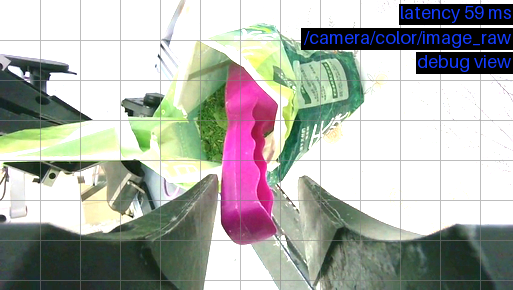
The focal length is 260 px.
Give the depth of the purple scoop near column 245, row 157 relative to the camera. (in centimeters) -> 13.5 cm
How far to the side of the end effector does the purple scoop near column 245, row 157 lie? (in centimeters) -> Left 0.6 cm
